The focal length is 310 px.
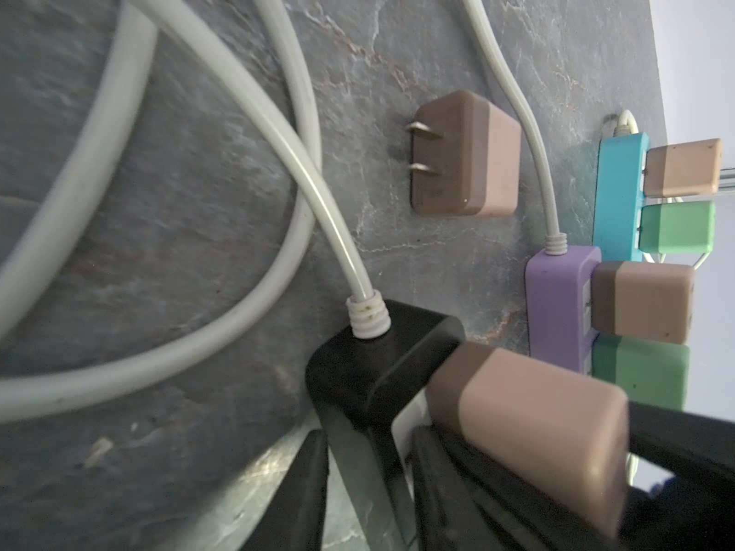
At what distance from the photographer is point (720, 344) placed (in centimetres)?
59.0

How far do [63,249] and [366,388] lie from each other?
7.3 centimetres

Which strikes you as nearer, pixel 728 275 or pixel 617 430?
pixel 617 430

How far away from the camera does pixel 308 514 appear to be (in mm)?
68

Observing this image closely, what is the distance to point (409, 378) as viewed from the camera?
9.3 centimetres

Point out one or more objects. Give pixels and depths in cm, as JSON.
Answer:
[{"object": "purple strip", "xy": [558, 306], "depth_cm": 20.0}, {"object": "loose pink plug", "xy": [466, 153], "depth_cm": 11.1}]

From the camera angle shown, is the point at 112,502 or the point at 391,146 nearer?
the point at 112,502

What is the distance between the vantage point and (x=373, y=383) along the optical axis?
8.6cm

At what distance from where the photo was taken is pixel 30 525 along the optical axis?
0.07 meters

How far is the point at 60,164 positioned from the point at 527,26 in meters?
0.23

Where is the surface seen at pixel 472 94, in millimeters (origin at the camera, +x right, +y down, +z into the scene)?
(37, -61, 110)

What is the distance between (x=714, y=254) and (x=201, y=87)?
915mm

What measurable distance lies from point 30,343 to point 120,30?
0.06m

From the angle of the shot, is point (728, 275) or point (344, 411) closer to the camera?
point (344, 411)

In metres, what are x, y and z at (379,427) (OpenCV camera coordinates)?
(0.003, 0.039, 0.086)

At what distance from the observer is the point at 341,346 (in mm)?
103

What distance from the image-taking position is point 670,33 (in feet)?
1.40

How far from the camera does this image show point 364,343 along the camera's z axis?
10.2 centimetres
